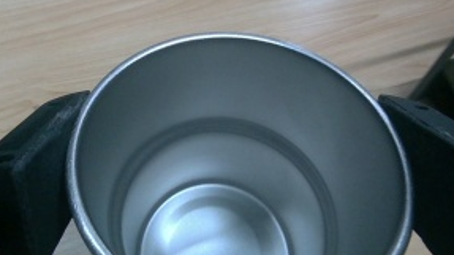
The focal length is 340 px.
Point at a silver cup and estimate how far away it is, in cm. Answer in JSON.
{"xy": [238, 176], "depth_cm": 12.2}
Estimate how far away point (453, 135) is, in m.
0.073
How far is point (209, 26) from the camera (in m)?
0.263
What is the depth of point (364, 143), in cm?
8.4
